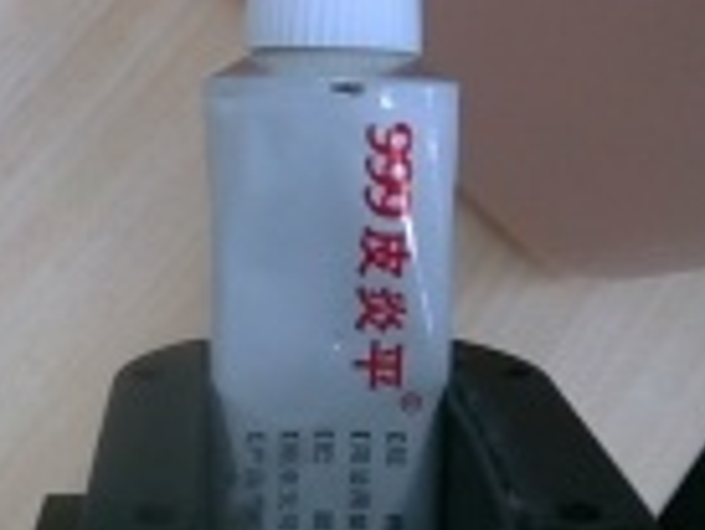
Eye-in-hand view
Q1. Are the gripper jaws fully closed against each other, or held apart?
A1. Held apart, around an object

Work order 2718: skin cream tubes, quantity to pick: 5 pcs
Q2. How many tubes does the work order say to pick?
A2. The work order says to pick 5 pcs.

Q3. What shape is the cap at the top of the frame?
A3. It's a short cylinder with fine vertical ridges.

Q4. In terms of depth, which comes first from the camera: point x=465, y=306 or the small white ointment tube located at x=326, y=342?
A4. The small white ointment tube located at x=326, y=342.

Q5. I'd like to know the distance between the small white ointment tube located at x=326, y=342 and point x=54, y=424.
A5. 4.4 inches.

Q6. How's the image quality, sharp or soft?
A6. Soft and blurry, low resolution

